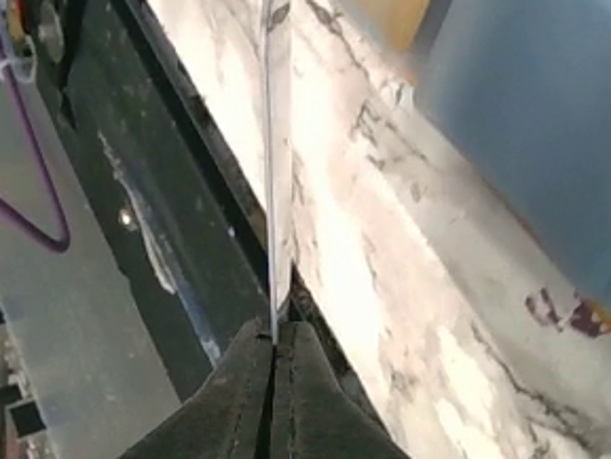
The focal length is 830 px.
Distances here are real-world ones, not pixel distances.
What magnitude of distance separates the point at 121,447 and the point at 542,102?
0.445 m

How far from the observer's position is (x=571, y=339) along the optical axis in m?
0.170

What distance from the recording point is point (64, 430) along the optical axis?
2.256 feet

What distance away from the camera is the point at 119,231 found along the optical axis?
0.414m

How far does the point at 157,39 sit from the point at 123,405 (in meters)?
0.245

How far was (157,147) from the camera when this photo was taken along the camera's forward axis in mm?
350

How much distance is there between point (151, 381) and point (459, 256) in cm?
27.7

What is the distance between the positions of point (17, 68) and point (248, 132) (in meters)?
0.290

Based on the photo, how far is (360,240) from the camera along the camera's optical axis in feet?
0.754

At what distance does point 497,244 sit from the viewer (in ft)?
0.599

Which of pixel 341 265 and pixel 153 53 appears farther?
pixel 153 53

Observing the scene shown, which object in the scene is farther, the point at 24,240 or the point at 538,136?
the point at 24,240

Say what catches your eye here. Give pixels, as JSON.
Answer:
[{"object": "card", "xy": [275, 32]}]

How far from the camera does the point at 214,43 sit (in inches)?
10.93

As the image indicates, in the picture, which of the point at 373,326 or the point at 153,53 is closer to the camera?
the point at 373,326

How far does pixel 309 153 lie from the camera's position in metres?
0.242

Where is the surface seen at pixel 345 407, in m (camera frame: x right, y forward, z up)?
(0.005, 0.099, -0.021)

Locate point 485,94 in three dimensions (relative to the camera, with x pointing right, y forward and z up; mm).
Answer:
(34, 158, 26)
